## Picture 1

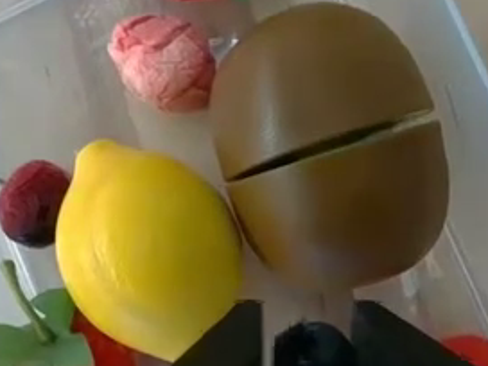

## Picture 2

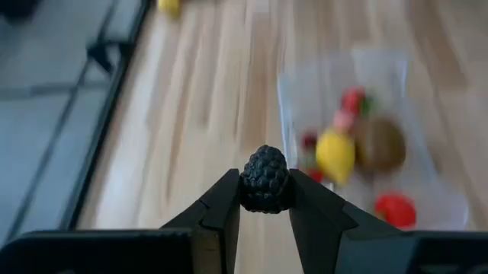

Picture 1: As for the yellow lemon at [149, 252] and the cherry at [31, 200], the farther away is the cherry.
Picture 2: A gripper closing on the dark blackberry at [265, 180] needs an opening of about 2.1 cm.
